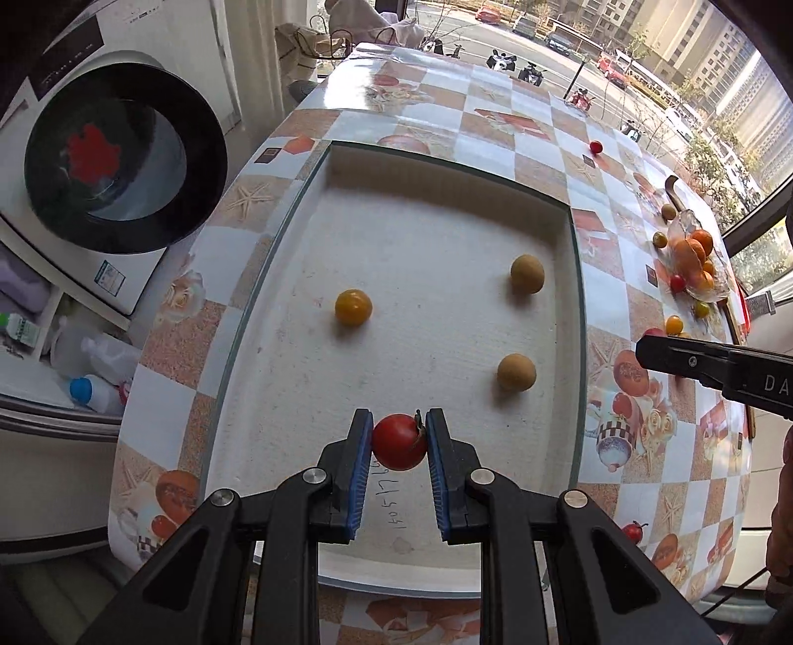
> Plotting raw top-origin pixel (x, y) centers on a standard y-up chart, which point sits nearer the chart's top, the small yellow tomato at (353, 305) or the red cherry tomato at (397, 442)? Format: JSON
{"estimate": "the red cherry tomato"}
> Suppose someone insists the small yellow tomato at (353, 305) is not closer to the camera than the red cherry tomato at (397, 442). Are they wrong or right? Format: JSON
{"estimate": "right"}
